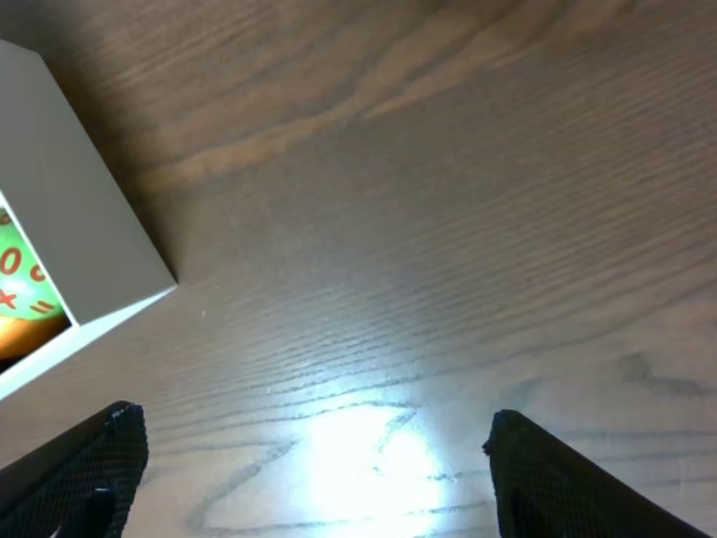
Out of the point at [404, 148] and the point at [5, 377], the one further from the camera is the point at [404, 148].
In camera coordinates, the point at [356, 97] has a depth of 28.7 cm.
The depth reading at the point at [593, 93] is 27.4 cm.
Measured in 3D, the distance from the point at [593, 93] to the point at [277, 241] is 19.8 cm.
